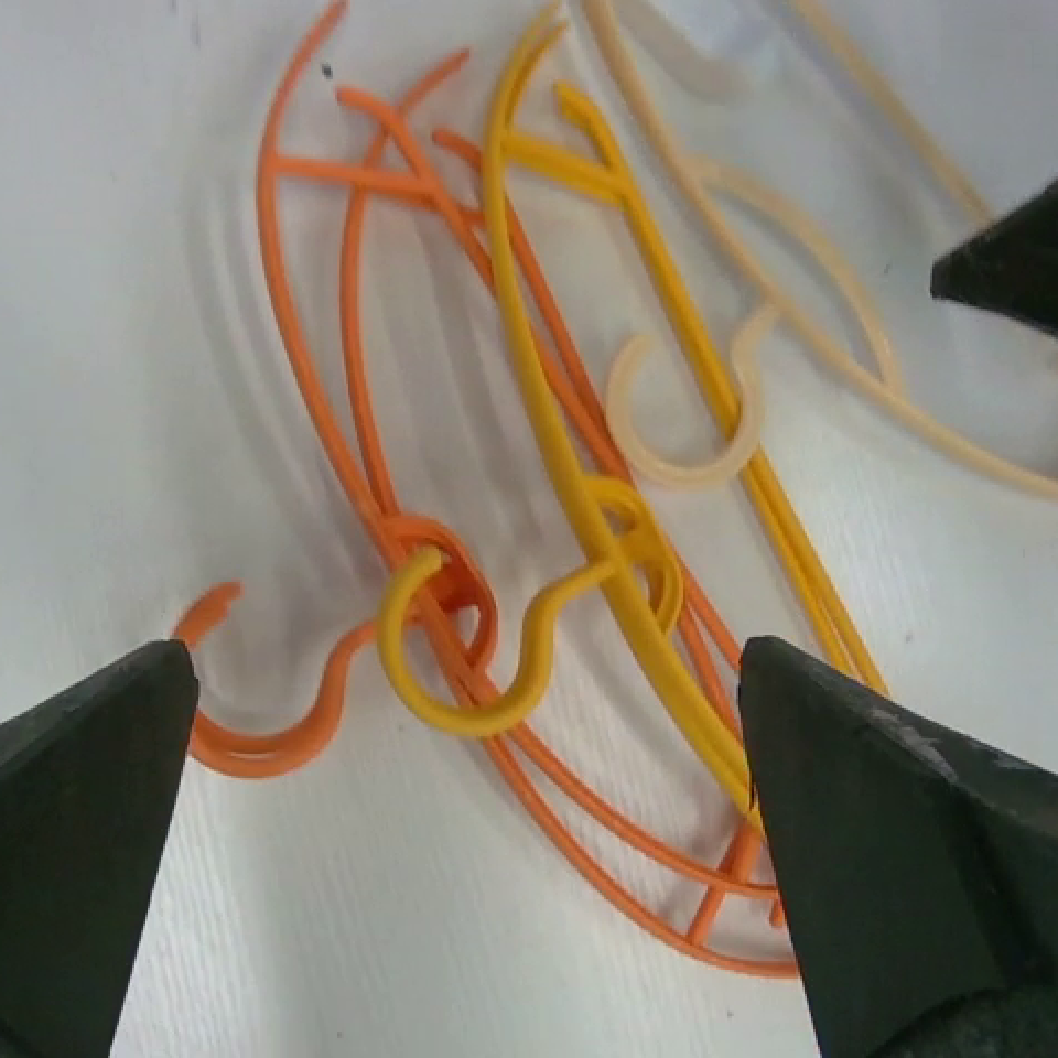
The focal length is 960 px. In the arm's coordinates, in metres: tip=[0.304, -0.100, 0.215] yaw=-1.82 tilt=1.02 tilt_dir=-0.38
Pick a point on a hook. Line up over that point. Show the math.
Hook: pixel (717, 472)
Spot straight below the gripper: (373, 649)
Gap right in the image ≈ 0.142 m
Gap up in the image ≈ 0.068 m
Image right, in the arm's axes = (cos(yaw), sin(yaw)) = (cos(-1.82), sin(-1.82)) = (-0.247, -0.969)
Image up, in the arm's axes = (-sin(yaw), cos(yaw)) = (0.969, -0.247)
Move = gap right × image right + gap up × image up = 0.142 × (-0.247, -0.969) + 0.068 × (0.969, -0.247) = (0.031, -0.154) m
New position = tip + move = (0.304, -0.100) + (0.031, -0.154) = (0.335, -0.254) m
Distance to move = √(0.031² + (-0.154)²) = 0.157 m
Lined up to begin with (within 0.02 m)? 0.157 ≥ 0.02, so no
